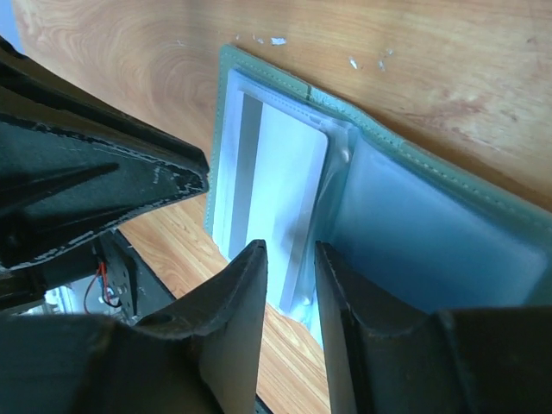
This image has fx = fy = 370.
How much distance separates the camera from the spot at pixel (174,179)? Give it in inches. approx. 6.0 in
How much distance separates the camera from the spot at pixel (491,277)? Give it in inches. approx. 3.6 in
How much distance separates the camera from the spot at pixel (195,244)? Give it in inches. approx. 9.9 in
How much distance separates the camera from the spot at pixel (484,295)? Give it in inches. approx. 3.7 in
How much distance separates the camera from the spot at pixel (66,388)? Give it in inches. approx. 1.2 in
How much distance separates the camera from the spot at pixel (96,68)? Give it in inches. approx. 12.3 in
